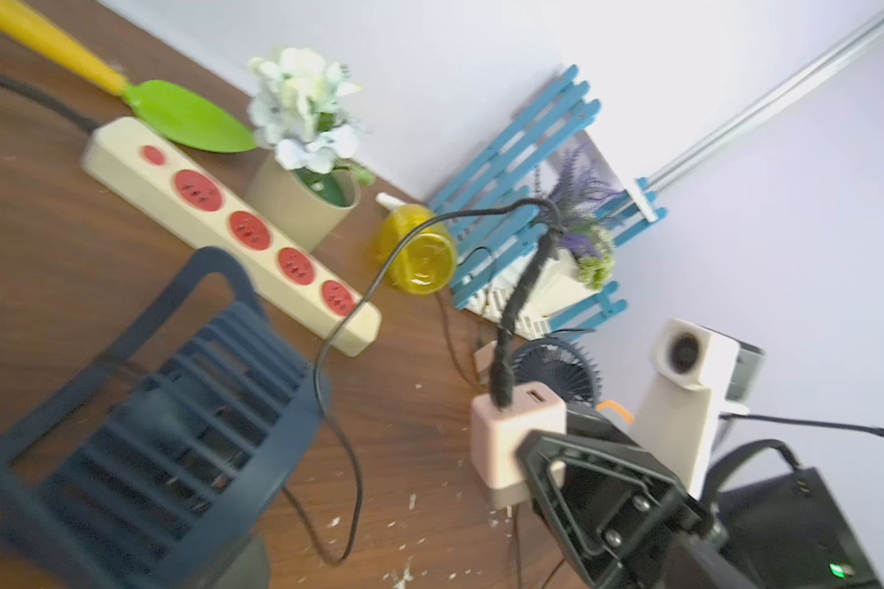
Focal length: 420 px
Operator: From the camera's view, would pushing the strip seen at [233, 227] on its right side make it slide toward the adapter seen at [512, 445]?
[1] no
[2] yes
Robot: [1] no
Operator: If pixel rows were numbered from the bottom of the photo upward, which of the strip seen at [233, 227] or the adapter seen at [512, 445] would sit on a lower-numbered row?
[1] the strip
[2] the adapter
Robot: [2] the adapter
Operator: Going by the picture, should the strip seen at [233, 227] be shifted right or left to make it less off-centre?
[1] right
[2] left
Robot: [1] right
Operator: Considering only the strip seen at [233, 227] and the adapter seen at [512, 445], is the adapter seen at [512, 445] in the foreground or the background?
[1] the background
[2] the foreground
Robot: [2] the foreground
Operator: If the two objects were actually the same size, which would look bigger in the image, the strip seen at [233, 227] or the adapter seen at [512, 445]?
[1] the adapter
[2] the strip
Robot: [1] the adapter
